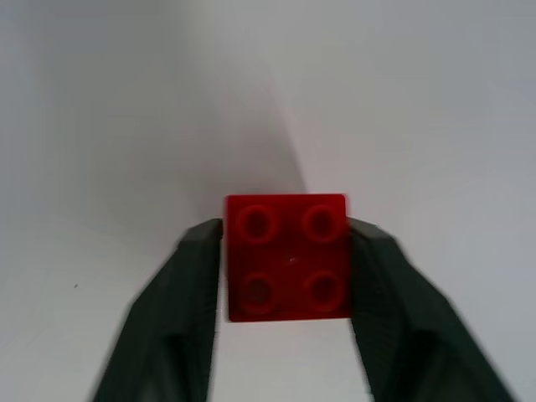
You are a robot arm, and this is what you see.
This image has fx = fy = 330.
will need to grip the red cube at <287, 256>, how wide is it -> around 1.2 inches
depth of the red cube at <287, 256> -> around 3.2 inches
